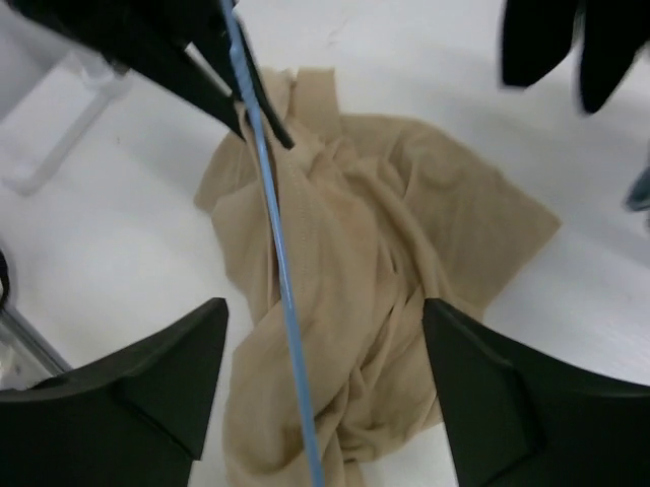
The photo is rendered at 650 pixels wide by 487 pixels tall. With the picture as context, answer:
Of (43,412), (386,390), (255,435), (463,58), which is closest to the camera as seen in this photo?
(43,412)

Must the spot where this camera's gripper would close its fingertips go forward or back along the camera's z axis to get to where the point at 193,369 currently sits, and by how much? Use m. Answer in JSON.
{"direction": "back", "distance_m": 0.040}

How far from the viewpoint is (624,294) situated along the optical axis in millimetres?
329

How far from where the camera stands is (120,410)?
0.072 metres

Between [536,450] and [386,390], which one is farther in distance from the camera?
[386,390]

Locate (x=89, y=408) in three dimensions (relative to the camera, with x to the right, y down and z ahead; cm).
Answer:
(-3.8, 2.5, 6.2)

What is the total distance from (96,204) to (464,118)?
428mm

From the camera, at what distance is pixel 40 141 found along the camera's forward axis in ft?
1.639

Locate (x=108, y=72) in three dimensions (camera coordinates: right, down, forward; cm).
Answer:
(-28.9, -22.7, 50.8)

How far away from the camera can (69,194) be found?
480mm

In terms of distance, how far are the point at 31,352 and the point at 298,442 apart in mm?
315

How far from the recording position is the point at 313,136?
0.405 metres

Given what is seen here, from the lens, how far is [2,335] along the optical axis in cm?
42.3

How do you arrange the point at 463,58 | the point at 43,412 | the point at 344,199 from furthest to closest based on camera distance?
the point at 463,58
the point at 344,199
the point at 43,412

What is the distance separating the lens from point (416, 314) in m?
0.328

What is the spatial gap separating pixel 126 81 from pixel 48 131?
116 mm

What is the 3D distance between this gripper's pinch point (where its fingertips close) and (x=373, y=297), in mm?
178

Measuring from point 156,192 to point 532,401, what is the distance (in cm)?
46.3

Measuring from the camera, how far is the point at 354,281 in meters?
0.318

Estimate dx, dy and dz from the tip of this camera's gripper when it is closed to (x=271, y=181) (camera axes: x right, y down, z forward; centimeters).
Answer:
(-2.7, -5.5, 4.7)

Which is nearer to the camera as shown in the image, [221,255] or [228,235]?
[228,235]

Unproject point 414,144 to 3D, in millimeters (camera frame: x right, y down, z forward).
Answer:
(84, -106, 408)

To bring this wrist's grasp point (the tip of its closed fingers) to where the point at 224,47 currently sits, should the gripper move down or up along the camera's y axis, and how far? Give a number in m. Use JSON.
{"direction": "up", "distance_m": 0.111}

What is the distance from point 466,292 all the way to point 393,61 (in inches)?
11.26

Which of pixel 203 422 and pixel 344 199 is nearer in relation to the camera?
pixel 203 422

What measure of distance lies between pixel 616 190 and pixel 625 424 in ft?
1.285

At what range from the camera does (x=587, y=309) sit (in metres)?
0.331
